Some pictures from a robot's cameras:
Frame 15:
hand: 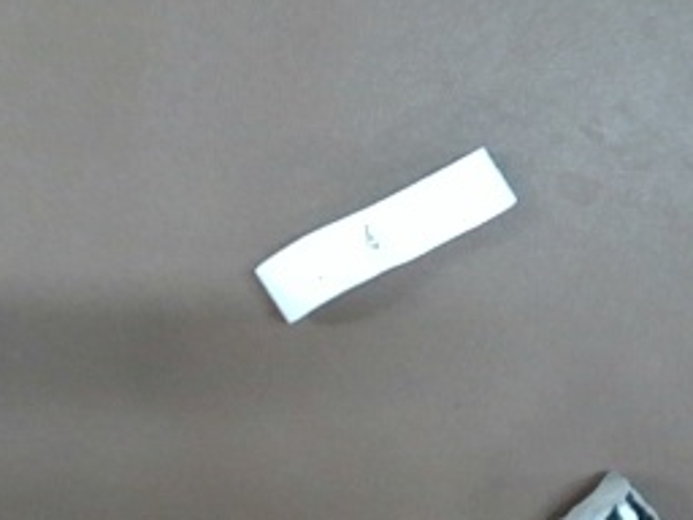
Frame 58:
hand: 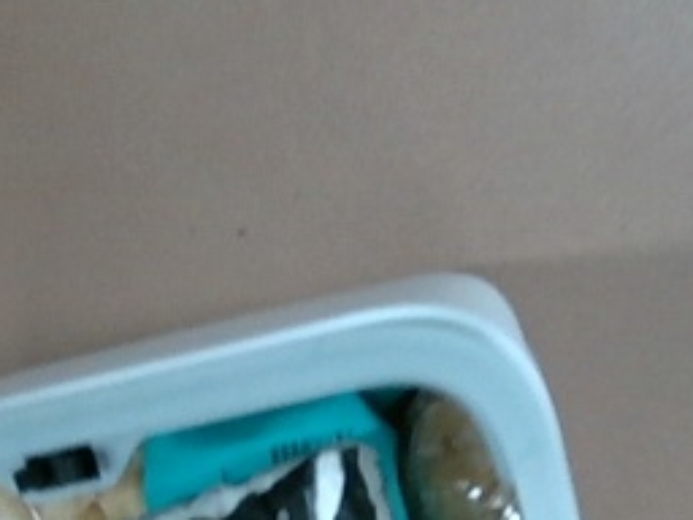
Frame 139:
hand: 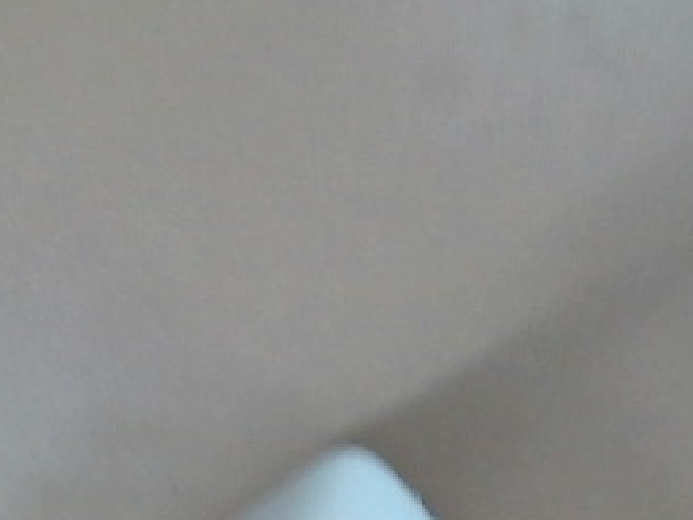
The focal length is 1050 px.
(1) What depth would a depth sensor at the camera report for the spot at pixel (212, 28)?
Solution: 33.0 cm
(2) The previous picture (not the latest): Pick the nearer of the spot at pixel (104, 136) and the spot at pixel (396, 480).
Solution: the spot at pixel (396, 480)
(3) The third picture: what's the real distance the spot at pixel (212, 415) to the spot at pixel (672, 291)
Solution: 15.0 cm
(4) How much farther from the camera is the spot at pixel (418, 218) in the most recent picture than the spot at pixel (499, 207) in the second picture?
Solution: 6.8 cm
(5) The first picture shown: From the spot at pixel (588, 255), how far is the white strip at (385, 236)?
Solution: 5.9 cm
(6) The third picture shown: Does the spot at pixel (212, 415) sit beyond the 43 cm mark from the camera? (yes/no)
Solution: no
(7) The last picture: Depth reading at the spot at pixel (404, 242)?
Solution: 32.8 cm
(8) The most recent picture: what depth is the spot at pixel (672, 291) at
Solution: 32.0 cm
